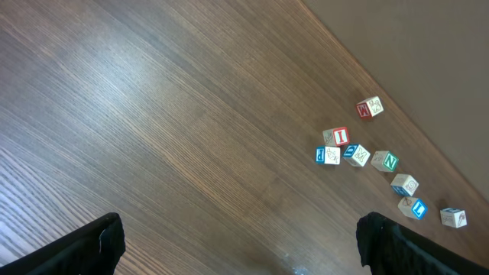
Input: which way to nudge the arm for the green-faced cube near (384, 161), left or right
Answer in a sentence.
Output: To reach the green-faced cube near (384, 161), the hand has to go right.
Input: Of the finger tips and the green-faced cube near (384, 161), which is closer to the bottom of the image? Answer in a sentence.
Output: The finger tips are closer to the bottom edge than the green-faced cube near (384, 161).
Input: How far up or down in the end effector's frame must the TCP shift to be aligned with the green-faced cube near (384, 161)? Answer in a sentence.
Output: The up/down move of the end effector in its own frame that lines it up with the green-faced cube near (384, 161) is 17.0cm down.
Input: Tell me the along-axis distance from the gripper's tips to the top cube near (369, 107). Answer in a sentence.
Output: The approach-axis offset between the TCP and the top cube near (369, 107) is 36.8cm.
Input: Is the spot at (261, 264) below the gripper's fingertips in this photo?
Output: Yes.
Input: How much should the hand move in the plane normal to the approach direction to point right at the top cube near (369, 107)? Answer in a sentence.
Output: In the gripper's frame, pointing the fingers straight at the top cube near (369, 107) calls for a shift of 23.0cm to the right and 7.8cm down.
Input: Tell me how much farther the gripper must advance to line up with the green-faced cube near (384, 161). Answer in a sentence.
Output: In the gripper's forward direction, the gap from the tips to the green-faced cube near (384, 161) measures 32.4cm.
